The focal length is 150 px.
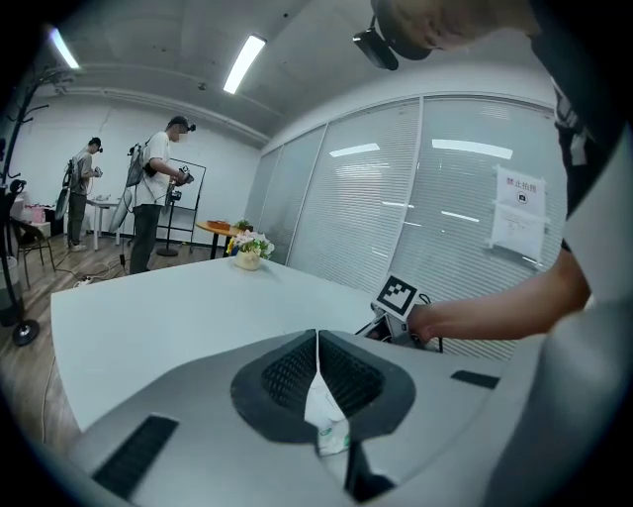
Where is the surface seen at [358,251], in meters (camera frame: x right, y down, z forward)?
(0.339, -0.023, 1.193)

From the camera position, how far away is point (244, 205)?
11.629 feet

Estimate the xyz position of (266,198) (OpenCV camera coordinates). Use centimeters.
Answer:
(-94.4, -103.8, 262.5)

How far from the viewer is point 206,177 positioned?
9.030 feet

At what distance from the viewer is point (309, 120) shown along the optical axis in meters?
1.930

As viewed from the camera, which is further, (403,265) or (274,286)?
(403,265)

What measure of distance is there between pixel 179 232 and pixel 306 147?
3.322m

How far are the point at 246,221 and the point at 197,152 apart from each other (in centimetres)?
222.8

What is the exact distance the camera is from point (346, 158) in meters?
1.345

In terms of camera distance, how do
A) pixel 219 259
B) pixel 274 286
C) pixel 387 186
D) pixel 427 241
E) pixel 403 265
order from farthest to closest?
pixel 387 186, pixel 403 265, pixel 427 241, pixel 219 259, pixel 274 286

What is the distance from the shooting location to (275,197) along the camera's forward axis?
2.361 meters

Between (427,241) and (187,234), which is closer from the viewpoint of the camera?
(427,241)

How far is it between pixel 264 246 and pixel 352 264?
752 mm

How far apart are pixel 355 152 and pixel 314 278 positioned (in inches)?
50.02

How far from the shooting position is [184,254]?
2.481 metres

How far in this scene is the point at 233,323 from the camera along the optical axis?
33.6cm

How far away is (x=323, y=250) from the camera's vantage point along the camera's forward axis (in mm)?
1475

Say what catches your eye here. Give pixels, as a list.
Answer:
- wooden floor (109,263)
- pack (327,421)
